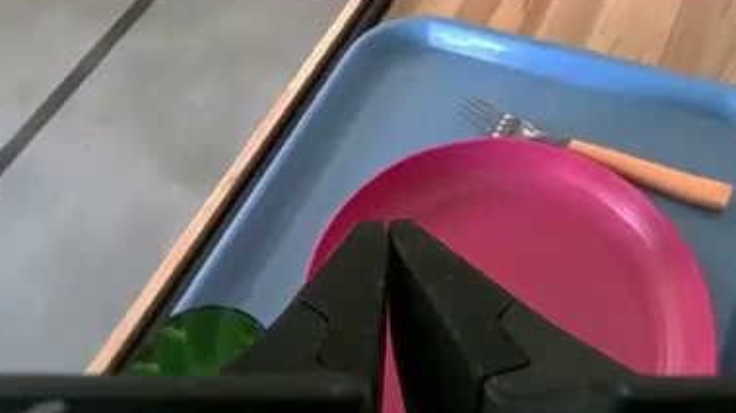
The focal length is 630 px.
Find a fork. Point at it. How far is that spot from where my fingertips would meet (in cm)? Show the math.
Where the fingertips would meet: pixel (390, 251), depth ≈ 11.0 cm
Fork: pixel (698, 190), depth ≈ 43.0 cm
Ahead = object depth - fingertip depth = 43.0 - 11.0 = 32.0 cm
Right of the fingertips ≈ 24.2 cm
Down from the fingertips ≈ 1.5 cm
Distance = sqrt(ahead^2 + right^2 + down^2) = sqrt(32.0^2 + 24.2^2 + 1.5^2) = 40.1 cm
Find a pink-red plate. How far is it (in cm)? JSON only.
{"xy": [533, 212], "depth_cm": 45.4}
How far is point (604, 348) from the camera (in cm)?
39.1
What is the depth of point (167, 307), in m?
0.466
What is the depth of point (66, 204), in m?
1.672
